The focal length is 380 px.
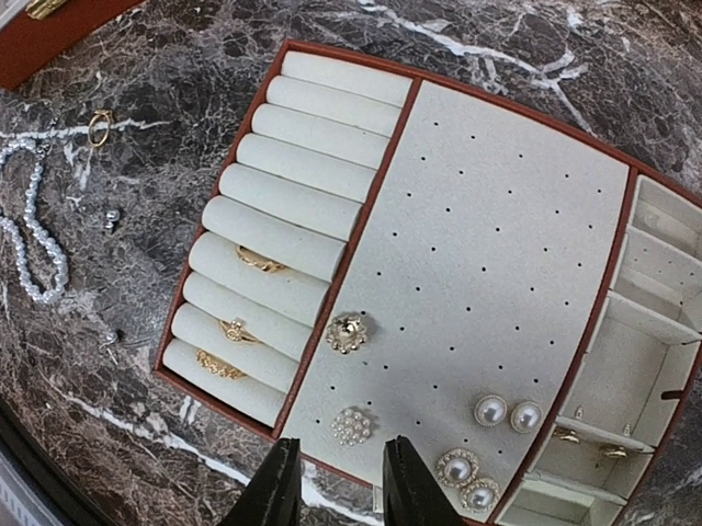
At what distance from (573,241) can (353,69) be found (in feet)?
0.346

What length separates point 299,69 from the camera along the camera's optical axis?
141 millimetres

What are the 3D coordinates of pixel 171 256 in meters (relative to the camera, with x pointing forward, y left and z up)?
(0.171, 0.083, 0.003)

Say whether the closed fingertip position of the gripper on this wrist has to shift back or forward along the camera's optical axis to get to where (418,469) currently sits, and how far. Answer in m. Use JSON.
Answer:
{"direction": "back", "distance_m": 0.019}

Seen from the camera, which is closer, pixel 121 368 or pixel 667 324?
pixel 667 324

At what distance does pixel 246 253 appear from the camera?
0.446 feet

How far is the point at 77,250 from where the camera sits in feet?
0.609

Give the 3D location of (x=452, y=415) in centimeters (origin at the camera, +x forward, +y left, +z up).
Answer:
(11.9, -3.9, -5.3)

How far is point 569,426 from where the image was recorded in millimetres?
114

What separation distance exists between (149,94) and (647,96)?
0.265 metres

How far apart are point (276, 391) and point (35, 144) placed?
250mm

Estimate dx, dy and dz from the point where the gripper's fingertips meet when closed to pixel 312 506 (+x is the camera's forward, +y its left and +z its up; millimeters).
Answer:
(57, 14, -62)

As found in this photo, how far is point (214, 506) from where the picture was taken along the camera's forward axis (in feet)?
0.525

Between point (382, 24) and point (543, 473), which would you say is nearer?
point (543, 473)

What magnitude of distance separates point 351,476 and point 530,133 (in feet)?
0.468

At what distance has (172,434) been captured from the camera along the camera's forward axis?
16.6 cm

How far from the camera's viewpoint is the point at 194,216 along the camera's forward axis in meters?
0.169

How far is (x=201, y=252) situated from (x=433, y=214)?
0.288ft

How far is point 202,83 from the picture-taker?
0.571 ft

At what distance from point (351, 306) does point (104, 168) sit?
16.7 centimetres

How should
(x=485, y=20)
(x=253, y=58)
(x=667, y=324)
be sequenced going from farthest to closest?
(x=253, y=58)
(x=485, y=20)
(x=667, y=324)

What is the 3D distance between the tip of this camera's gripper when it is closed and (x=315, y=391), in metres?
0.038

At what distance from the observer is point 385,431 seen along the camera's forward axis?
12.3cm

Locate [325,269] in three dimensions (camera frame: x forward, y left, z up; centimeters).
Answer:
(13.0, 0.5, -0.2)

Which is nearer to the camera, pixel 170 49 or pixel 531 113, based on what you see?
pixel 531 113

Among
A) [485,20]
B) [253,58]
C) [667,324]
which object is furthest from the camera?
[253,58]

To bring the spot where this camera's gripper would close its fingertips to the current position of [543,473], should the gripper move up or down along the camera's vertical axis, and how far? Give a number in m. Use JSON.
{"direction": "down", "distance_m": 0.029}
